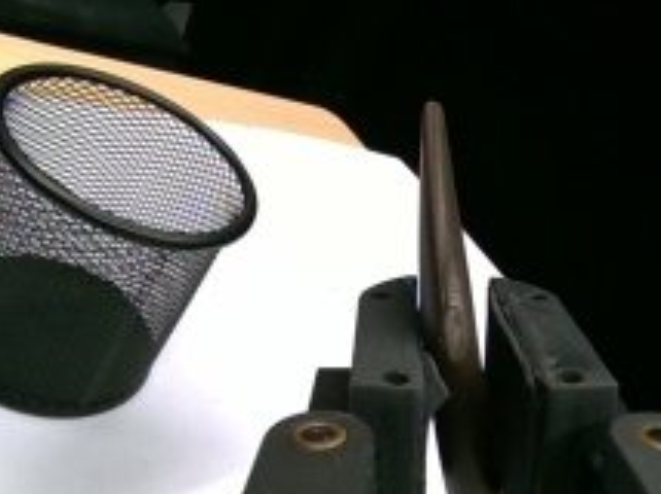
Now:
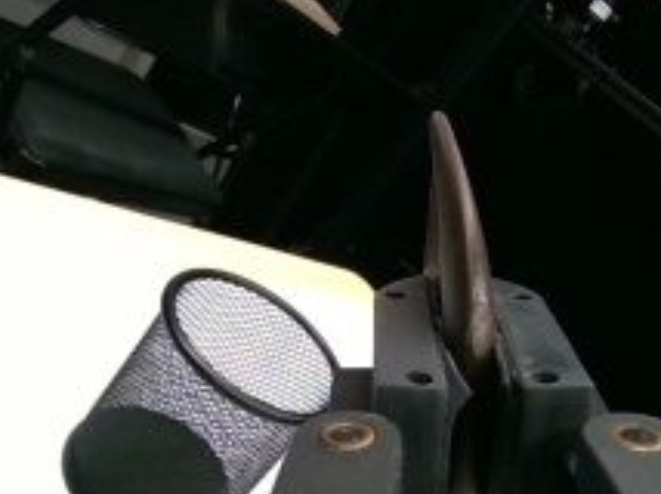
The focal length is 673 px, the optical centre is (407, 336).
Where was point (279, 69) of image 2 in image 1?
out of view
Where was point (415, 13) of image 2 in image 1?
out of view
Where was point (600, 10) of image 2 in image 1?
out of view
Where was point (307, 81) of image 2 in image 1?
out of view
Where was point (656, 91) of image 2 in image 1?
out of view
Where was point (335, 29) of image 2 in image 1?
out of view
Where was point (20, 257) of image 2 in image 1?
out of view
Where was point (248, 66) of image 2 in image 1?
out of view
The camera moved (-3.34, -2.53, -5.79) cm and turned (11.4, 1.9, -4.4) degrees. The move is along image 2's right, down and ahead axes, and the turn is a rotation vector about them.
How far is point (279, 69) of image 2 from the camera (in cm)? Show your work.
Match in image 1: out of view, so can't triangulate
Depth by eye ≈ 112.1 cm
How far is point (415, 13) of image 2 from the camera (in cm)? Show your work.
Match in image 1: out of view, so can't triangulate
Depth by eye ≈ 135.9 cm
